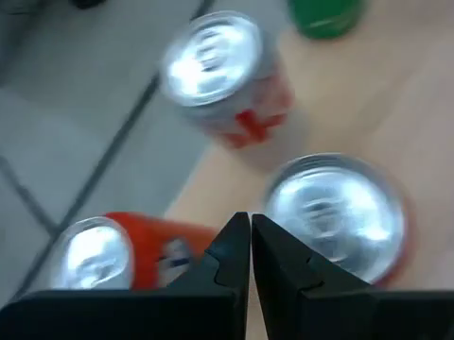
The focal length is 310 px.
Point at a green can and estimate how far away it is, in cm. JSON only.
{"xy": [325, 18], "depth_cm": 23.2}
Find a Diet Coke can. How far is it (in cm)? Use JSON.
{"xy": [224, 80], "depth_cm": 15.1}
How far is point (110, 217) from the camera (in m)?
0.165
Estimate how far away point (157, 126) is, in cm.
159.5
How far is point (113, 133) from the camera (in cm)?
171.4
